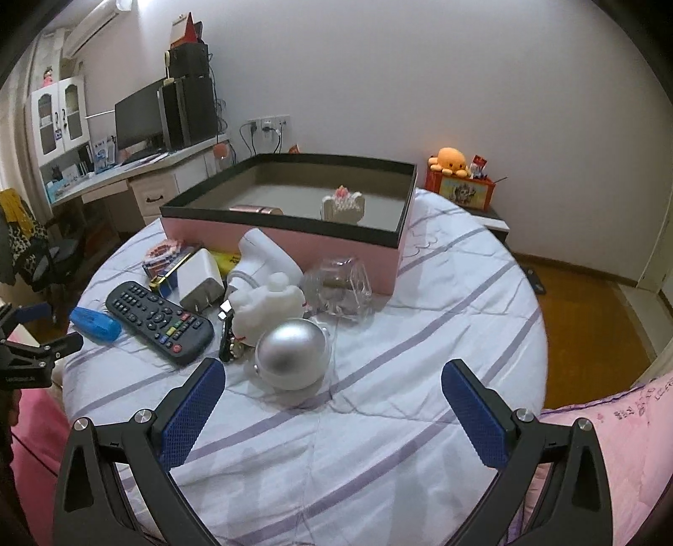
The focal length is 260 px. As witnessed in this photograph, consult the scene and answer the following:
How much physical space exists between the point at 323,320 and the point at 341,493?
0.125 meters

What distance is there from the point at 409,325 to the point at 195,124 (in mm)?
1345

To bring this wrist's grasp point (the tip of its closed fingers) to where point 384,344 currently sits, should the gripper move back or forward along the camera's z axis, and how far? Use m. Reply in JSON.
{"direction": "forward", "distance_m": 0.047}

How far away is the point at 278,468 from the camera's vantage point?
0.111 meters

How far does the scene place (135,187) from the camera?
899 mm

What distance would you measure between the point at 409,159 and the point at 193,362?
1.385m

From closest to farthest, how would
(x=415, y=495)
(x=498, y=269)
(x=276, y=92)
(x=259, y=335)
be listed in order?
(x=415, y=495) → (x=259, y=335) → (x=498, y=269) → (x=276, y=92)

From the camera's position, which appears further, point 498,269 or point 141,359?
point 498,269

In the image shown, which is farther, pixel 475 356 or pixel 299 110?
pixel 299 110

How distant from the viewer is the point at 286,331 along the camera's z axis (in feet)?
0.481

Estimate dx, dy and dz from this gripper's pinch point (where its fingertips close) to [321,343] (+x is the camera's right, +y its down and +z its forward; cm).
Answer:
(-0.7, -0.4, 2.0)

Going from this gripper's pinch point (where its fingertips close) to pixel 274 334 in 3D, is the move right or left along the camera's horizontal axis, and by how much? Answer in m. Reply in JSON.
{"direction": "left", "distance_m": 0.034}

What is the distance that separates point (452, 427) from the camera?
0.405ft

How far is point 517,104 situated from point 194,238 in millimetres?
1596

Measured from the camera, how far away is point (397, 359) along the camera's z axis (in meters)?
0.166

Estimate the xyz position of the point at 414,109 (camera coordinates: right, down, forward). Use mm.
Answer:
(421, -898, 1029)

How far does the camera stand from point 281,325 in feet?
0.495

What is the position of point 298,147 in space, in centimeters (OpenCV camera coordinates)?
(-17.5, -76.3, 125.4)

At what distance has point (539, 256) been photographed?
1407 mm

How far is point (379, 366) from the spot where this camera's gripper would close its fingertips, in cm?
4.8

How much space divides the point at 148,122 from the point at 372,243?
5.474ft

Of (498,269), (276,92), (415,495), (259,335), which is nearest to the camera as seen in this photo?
(415,495)

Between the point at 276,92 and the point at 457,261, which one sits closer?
the point at 457,261

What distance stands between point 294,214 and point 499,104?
4.567 ft

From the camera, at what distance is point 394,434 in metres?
0.125

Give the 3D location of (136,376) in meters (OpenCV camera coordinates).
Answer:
(-0.149, 0.068, 0.149)

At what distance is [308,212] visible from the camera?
1.107 ft
